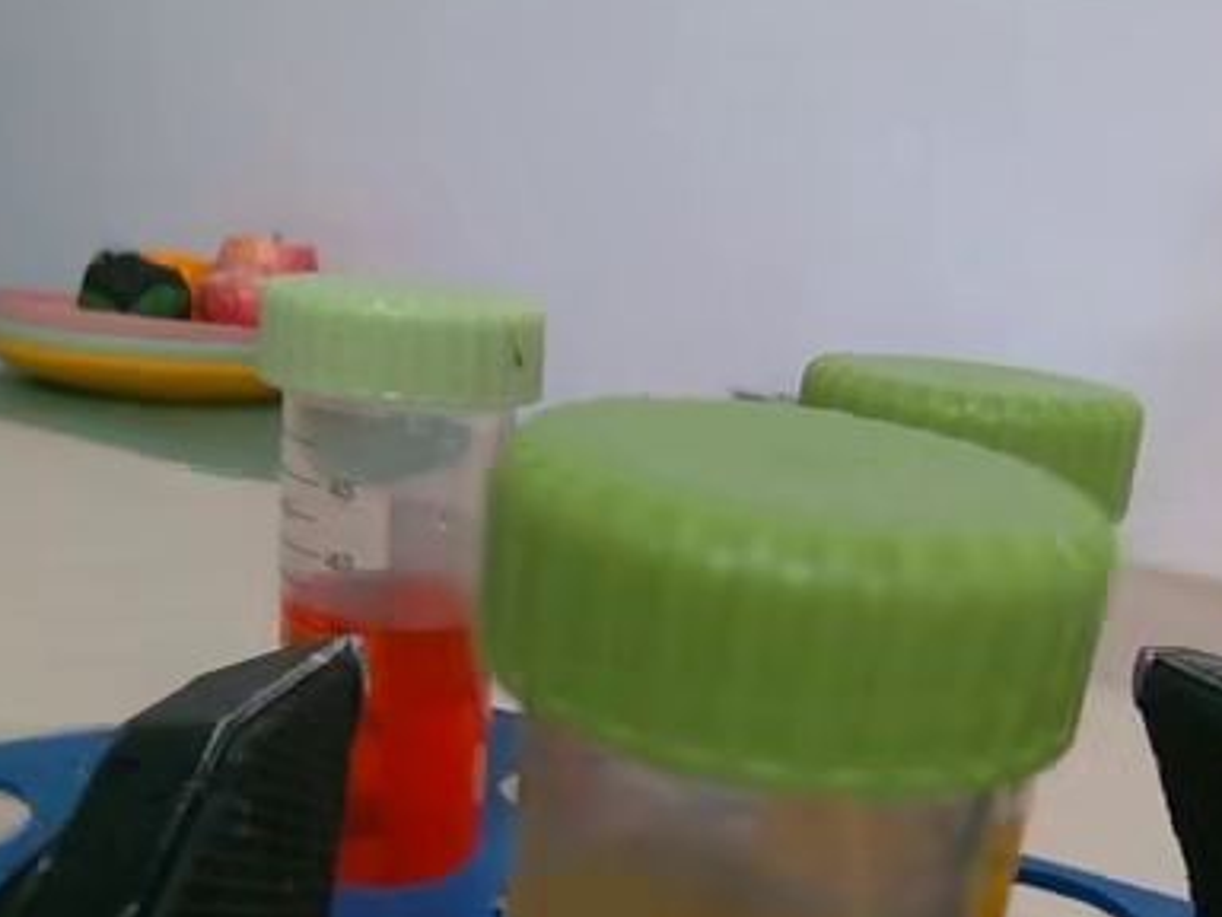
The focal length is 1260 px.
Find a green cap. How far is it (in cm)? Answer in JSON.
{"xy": [771, 597], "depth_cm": 5.2}
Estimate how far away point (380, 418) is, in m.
0.139
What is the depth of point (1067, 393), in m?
0.113
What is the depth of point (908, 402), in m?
0.111
